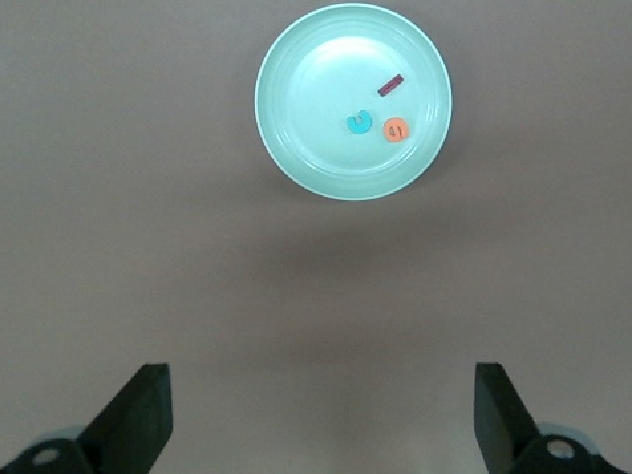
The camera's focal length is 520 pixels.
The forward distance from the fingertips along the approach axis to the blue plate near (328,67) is thirty-eight centimetres.
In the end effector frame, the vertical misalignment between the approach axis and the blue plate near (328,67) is fifteen centimetres up.
